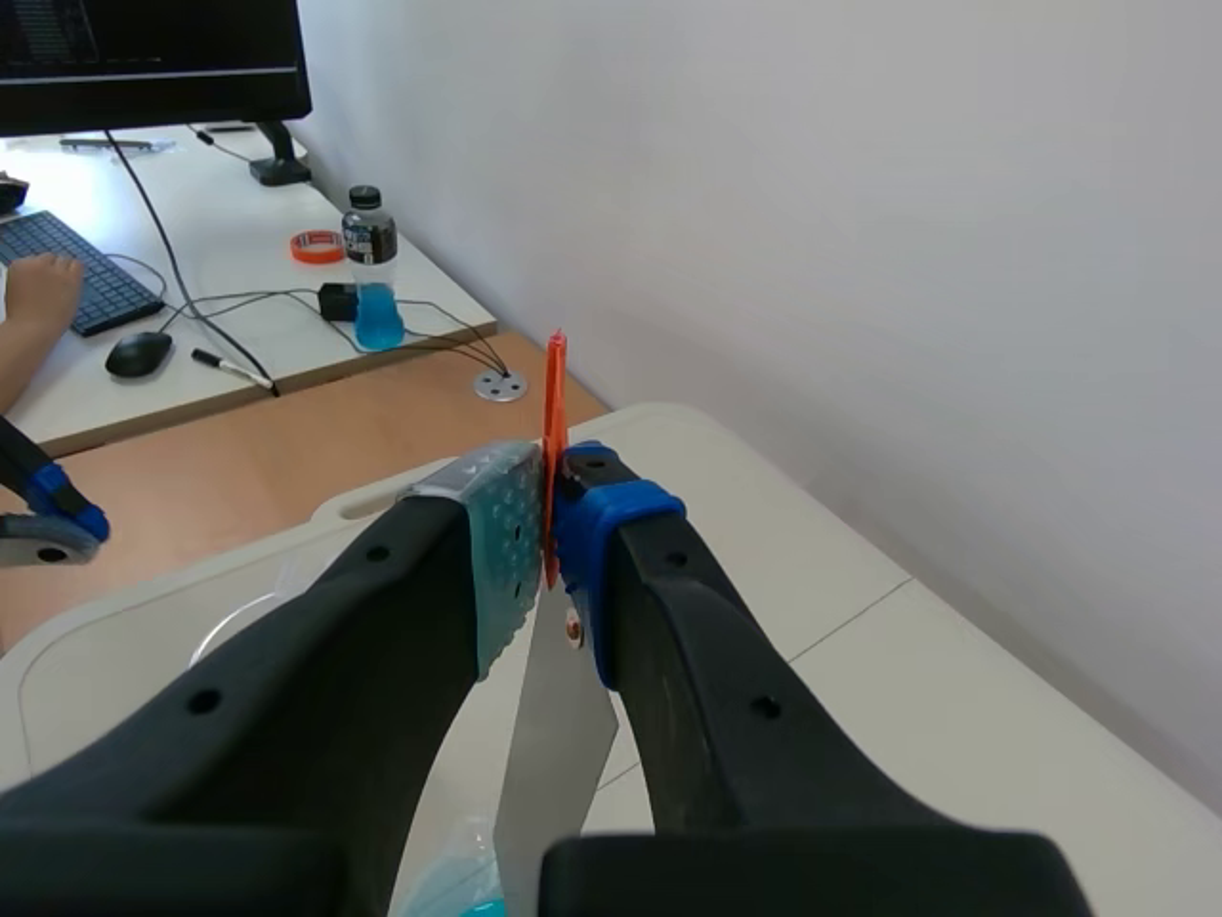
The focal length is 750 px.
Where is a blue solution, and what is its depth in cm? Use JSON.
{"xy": [379, 325], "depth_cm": 106.8}
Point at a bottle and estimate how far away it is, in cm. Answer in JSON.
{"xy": [371, 237], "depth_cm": 96.8}
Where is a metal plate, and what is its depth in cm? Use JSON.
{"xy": [493, 386], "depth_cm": 104.5}
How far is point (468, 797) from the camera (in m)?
0.390
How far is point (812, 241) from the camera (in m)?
0.677
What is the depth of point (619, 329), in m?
0.956
